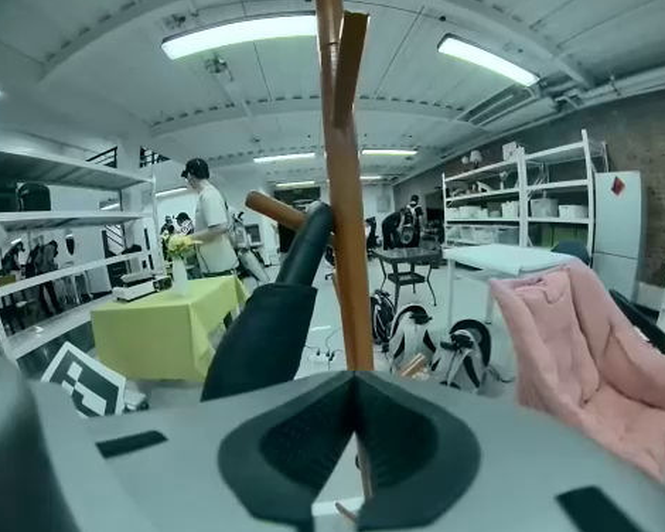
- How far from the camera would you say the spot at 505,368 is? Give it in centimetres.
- 107.1cm
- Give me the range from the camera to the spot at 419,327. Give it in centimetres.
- 126.4cm
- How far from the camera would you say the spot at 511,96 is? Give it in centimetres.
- 161.0cm
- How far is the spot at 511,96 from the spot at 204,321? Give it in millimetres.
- 3657mm
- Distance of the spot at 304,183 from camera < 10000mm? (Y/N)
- Y
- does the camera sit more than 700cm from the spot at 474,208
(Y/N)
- N
